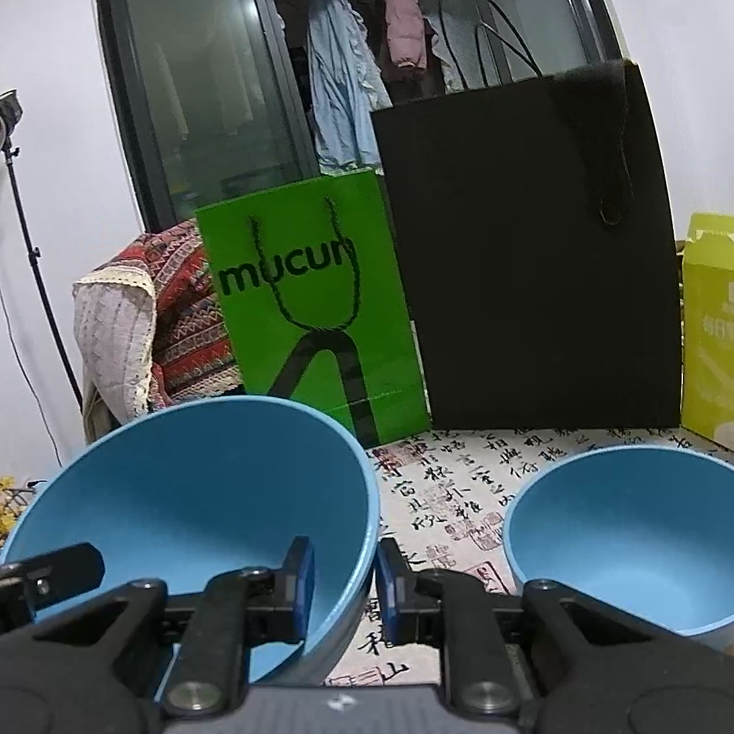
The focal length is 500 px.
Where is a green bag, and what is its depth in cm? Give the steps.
Pixel: (306, 278)
Edge pixels: (231, 340), (404, 297)
Apparent size = sqrt((404 - 231)^2 + (340 - 297)^2) = 178 px
Real size ≈ 17.4 cm
Depth = focal length * real size / apparent size = 500 * 17.4 / 178 = 48.9 cm
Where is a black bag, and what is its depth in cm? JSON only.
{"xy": [534, 232], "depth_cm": 39.4}
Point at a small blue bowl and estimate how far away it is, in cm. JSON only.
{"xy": [668, 535], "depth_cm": 26.1}
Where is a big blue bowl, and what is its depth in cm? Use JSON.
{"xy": [198, 490], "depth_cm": 21.1}
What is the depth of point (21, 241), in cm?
140.5
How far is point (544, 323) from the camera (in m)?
0.43
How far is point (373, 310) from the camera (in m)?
0.48
